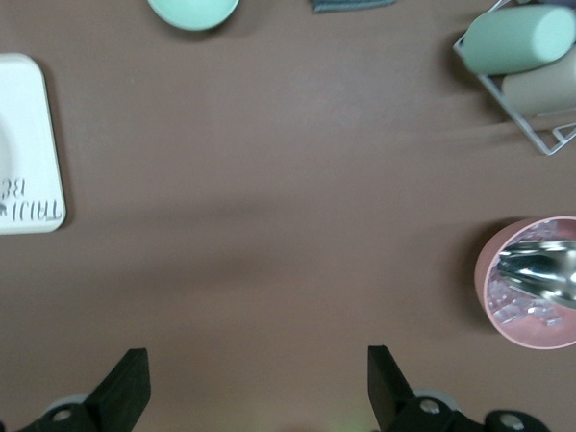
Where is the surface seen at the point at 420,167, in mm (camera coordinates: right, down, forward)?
(205, -74, 577)

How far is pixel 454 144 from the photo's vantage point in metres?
0.571

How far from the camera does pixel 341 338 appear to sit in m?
0.631

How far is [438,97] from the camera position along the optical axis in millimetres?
558

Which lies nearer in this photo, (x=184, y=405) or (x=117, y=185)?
(x=117, y=185)

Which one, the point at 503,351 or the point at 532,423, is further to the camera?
the point at 503,351

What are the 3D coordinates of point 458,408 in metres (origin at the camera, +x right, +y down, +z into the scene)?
(0.303, 0.342, 0.658)

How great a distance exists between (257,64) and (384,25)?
0.633 ft

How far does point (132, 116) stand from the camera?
22.12 inches

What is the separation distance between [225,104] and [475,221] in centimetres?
43.3

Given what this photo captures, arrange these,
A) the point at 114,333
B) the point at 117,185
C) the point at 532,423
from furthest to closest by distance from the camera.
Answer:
the point at 114,333, the point at 117,185, the point at 532,423

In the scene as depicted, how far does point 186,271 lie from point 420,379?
0.445 m

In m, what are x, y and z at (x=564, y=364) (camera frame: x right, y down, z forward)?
(0.478, 0.256, 0.641)

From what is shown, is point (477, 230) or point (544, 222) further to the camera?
point (477, 230)

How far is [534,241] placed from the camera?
1.797ft

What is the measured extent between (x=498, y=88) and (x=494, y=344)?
421 mm

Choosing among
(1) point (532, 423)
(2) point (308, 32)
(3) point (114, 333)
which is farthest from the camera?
(3) point (114, 333)

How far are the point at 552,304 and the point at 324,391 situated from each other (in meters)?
0.391

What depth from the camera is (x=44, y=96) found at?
550 mm

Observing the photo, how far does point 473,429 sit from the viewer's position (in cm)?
10.2

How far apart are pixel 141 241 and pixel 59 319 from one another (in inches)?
8.07

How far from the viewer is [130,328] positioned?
62.6cm

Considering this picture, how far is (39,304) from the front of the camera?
0.616 metres
